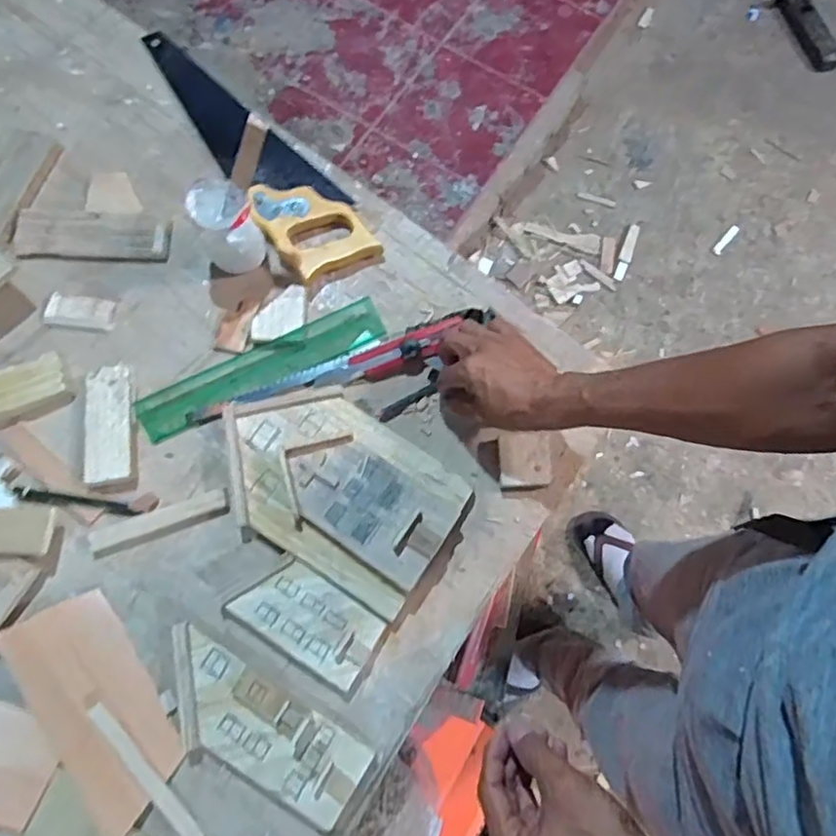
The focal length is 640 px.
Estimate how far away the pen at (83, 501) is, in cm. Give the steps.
Opposite edges: (12, 492), (138, 511)
True span parallel to the image plane ≈ 11.8 cm
Span in the image = √((138 − 12)² + (511 − 492)²) = 127 px
Distance from the camera = focal length × true span / span in the image = 640 × 11.8 / 127 = 59.5 cm
